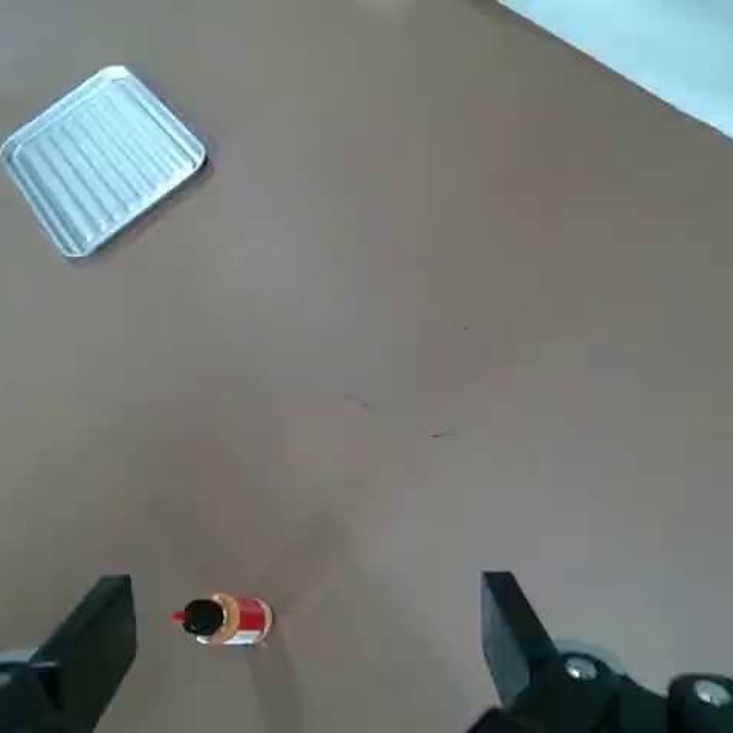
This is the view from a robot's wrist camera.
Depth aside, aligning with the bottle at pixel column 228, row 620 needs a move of 69 millimeters left and 137 millimeters down.
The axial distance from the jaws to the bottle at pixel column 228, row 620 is 217 millimeters.
